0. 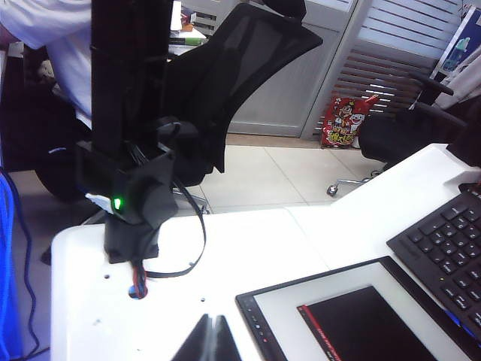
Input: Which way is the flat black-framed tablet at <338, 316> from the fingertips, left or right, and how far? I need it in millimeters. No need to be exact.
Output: Right 107 mm
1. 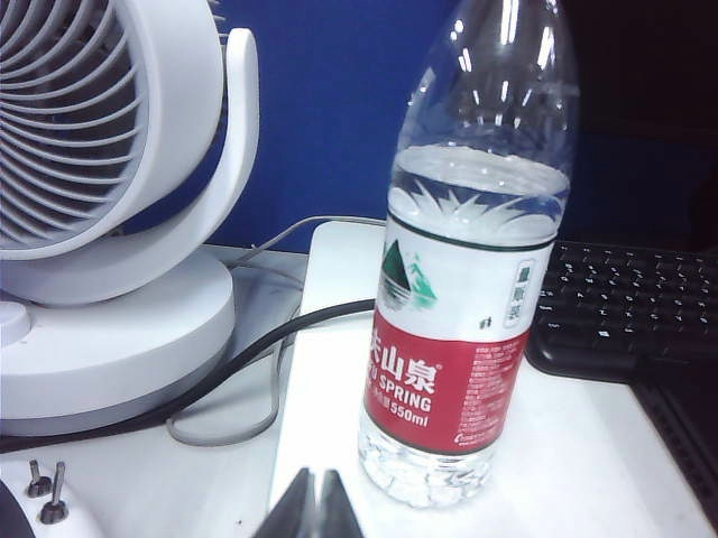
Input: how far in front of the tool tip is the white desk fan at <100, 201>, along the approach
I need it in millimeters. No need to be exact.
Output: 183 mm
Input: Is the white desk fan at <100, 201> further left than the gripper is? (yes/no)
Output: Yes
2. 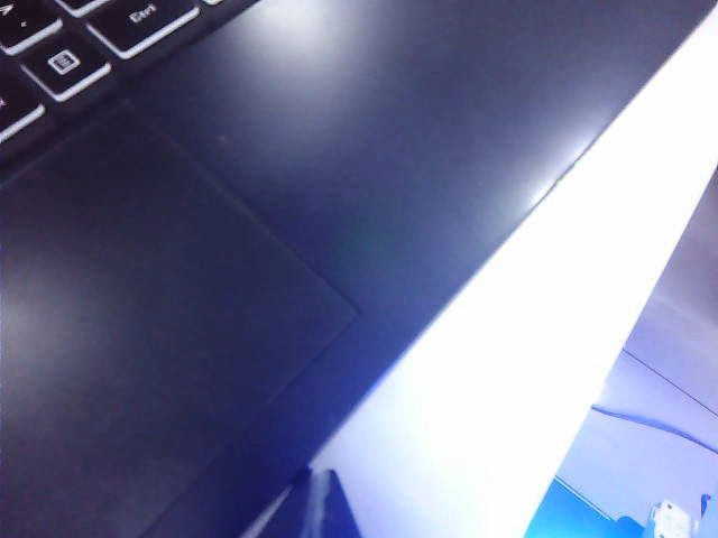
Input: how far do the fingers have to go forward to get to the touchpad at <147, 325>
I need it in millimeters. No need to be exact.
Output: 11 mm
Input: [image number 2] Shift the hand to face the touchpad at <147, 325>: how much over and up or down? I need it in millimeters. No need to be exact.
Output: Left 31 mm, up 26 mm
